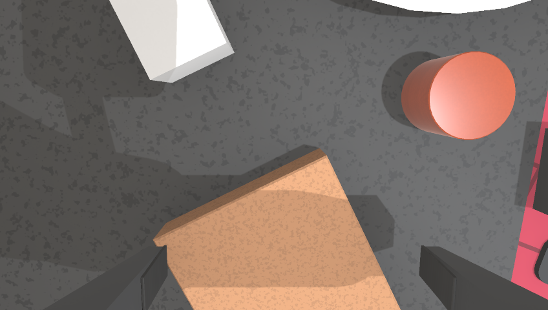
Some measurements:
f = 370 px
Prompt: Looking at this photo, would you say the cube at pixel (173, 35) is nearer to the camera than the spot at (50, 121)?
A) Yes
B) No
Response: A

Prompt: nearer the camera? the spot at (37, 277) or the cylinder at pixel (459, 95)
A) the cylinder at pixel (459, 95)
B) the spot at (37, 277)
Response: A

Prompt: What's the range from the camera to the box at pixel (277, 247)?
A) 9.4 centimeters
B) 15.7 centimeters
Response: B

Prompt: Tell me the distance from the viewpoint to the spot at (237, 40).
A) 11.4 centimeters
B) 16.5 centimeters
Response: B

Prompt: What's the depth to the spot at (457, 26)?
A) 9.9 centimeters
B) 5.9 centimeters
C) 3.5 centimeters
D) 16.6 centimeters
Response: D

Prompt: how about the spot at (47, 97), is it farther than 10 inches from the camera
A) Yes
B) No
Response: B

